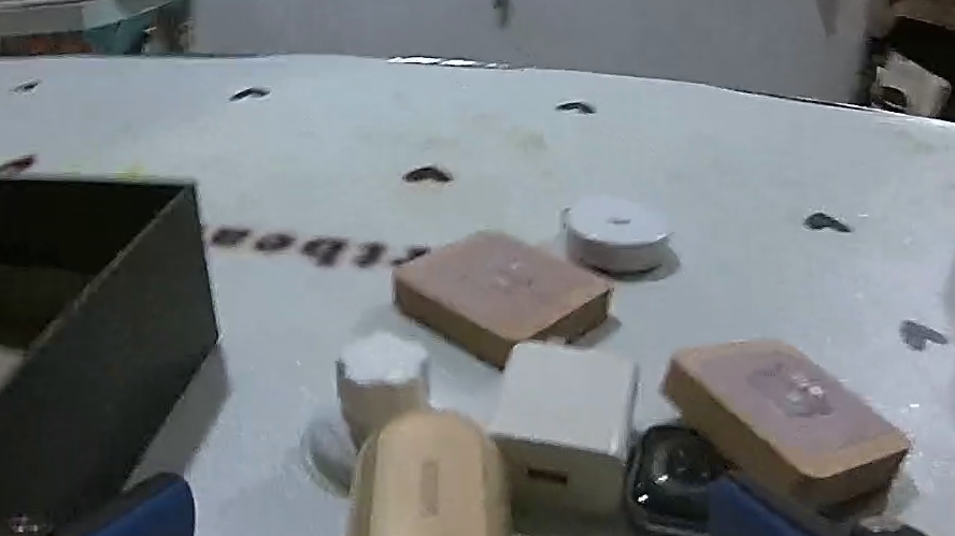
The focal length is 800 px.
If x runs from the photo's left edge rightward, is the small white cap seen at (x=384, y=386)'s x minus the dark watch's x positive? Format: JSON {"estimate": "no"}
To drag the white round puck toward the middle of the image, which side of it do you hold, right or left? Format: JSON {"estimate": "left"}
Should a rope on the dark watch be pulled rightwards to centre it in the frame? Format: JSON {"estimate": "no"}
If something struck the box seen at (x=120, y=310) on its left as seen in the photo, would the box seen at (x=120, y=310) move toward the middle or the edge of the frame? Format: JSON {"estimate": "the middle"}
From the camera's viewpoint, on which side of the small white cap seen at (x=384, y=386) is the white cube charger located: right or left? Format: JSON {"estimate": "right"}
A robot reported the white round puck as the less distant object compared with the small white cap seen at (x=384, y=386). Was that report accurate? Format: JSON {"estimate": "no"}
